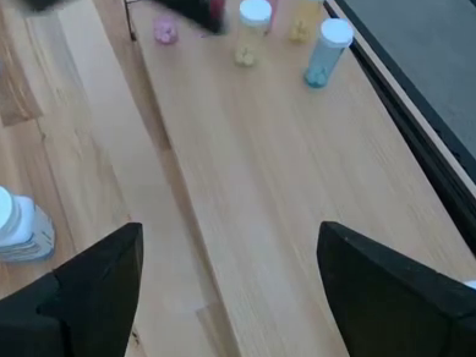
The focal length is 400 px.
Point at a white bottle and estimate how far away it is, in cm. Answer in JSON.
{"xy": [4, 225], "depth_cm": 26.9}
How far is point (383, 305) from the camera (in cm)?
7.4
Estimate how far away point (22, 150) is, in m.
0.386
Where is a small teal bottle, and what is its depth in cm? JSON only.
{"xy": [335, 31], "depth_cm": 31.6}
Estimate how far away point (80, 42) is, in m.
0.445
